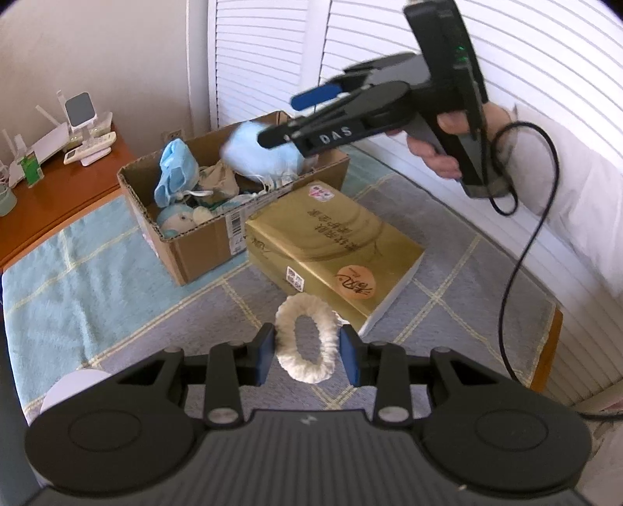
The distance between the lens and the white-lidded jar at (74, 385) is 13 centimetres.
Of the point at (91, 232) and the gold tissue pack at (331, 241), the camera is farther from the point at (91, 232).
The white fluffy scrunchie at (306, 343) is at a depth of 24 centimetres.
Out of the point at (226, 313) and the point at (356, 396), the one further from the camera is the point at (226, 313).
